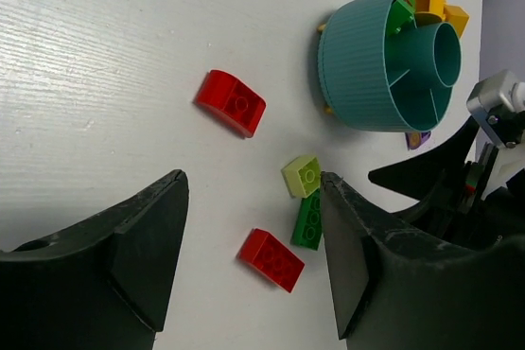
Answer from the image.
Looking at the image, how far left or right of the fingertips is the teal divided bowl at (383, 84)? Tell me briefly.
Estimate: 0.108 m right.

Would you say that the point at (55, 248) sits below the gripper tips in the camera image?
Yes.

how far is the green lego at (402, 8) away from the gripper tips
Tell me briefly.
The green lego at (402, 8) is 0.260 m away.

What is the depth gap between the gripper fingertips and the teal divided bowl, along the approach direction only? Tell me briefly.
Roughly 0.163 m ahead of the tips.

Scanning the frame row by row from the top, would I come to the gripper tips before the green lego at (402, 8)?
No.

